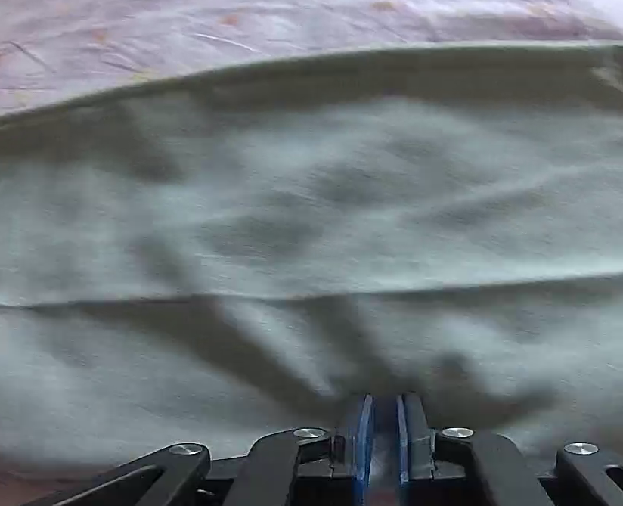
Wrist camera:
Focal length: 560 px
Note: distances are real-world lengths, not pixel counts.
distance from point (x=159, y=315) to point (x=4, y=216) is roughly 10.0 cm
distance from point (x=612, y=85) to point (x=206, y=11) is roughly 21.2 cm
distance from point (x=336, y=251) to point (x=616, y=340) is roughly 9.3 cm
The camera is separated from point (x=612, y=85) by 21.0 cm.
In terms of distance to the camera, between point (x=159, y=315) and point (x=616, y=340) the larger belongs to point (x=159, y=315).
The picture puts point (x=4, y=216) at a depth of 22.0 cm.
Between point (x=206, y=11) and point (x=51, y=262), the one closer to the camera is point (x=51, y=262).
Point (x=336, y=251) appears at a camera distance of 18.6 cm.
